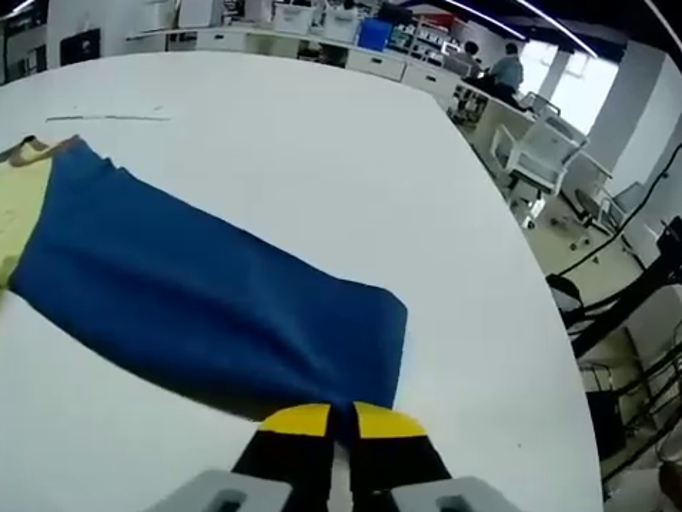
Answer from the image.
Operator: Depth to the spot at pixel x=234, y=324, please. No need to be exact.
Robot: Approximately 13 cm.
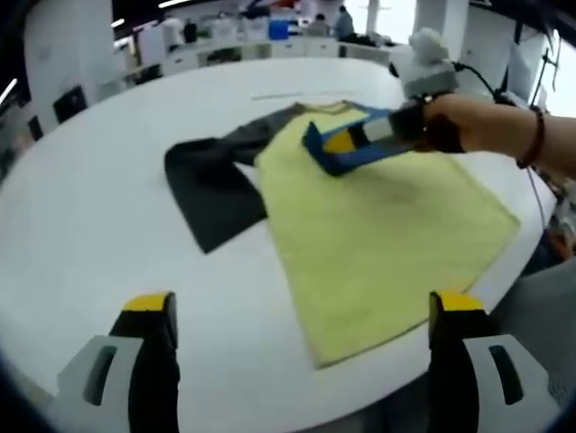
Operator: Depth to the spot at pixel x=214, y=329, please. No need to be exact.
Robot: Approximately 16 cm.
